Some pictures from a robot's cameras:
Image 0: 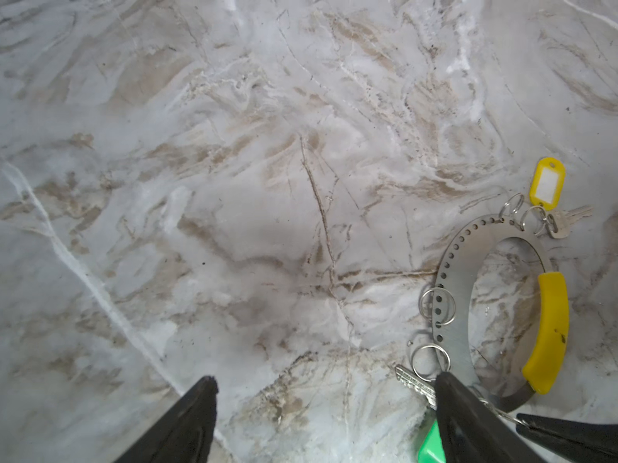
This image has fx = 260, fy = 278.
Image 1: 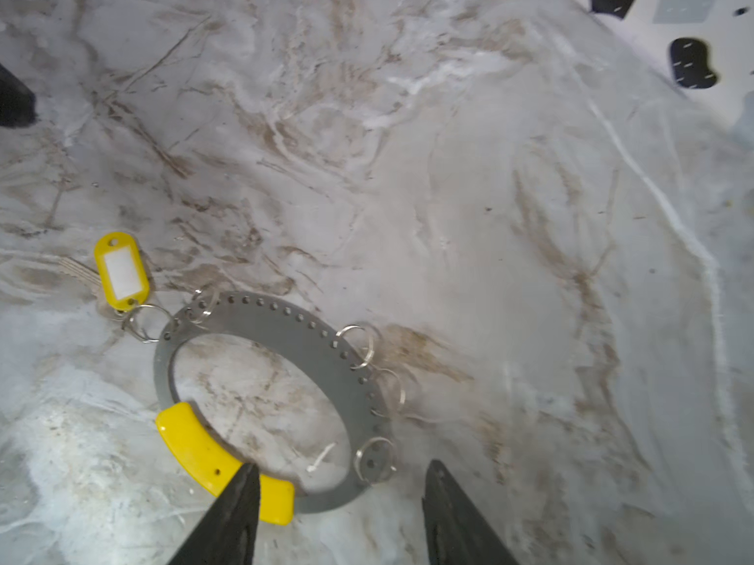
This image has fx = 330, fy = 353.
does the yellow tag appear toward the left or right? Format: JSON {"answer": "left"}
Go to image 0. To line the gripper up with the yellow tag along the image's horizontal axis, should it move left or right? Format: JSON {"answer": "right"}
